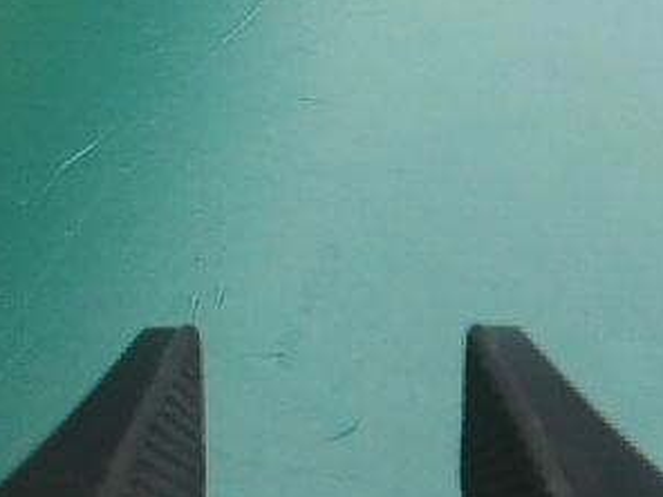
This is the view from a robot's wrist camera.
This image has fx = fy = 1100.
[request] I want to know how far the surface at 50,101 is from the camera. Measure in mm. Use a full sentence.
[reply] Relative to the camera, the surface at 50,101 sits at a depth of 300 mm.
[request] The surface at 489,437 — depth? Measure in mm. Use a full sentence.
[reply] The estimated depth of the surface at 489,437 from the camera is 108 mm.
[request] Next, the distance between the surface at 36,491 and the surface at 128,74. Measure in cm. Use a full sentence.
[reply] The surface at 36,491 and the surface at 128,74 sit about 24 cm from each other.
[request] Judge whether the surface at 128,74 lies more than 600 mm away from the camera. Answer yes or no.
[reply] no
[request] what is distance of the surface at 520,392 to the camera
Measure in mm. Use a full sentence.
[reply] Seen from the camera, the surface at 520,392 lies at a depth of 103 mm.
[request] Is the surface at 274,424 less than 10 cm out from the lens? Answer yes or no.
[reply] no
